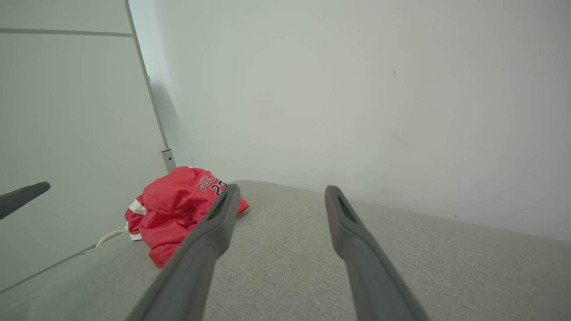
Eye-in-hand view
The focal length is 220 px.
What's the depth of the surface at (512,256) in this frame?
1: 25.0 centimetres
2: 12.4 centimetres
1: 25.0 centimetres
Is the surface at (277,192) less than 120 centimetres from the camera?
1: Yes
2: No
1: Yes
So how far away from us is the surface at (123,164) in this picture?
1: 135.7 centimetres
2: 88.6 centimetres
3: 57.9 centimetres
2: 88.6 centimetres
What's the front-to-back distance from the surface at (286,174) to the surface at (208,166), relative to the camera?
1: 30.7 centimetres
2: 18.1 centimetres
1: 30.7 centimetres
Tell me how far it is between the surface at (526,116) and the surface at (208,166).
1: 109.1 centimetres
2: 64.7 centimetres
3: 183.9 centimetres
1: 109.1 centimetres
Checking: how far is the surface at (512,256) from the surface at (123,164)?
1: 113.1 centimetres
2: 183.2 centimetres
1: 113.1 centimetres
